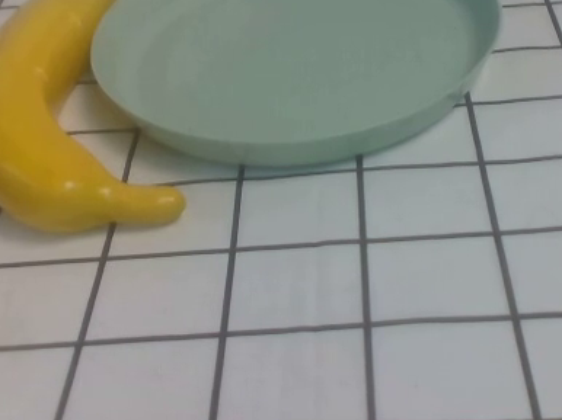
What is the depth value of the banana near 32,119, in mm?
Somewhere near 361 mm.
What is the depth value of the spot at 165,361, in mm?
Somewhere near 297 mm.
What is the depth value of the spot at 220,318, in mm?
Somewhere near 308 mm.
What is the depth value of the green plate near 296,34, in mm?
Somewhere near 439 mm.
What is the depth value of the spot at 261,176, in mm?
Somewhere near 365 mm.
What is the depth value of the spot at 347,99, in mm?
Somewhere near 392 mm.
